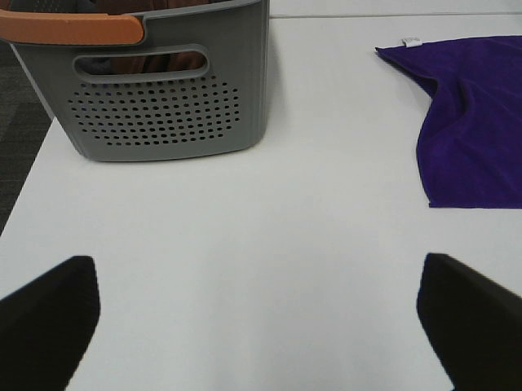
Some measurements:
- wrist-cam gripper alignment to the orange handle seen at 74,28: 0.147 m to the left, 0.068 m up.
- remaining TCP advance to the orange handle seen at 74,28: 0.254 m.
